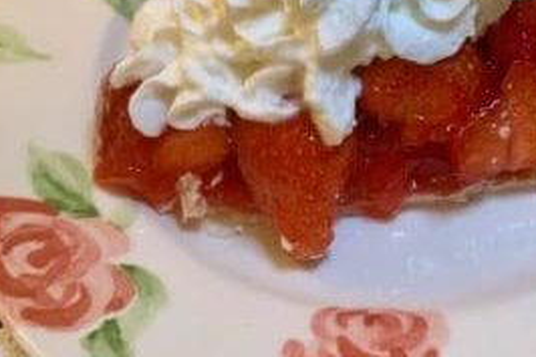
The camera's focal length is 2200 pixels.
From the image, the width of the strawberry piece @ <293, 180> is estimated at 2.1 centimeters.
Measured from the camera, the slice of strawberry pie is 42.7 centimeters away.
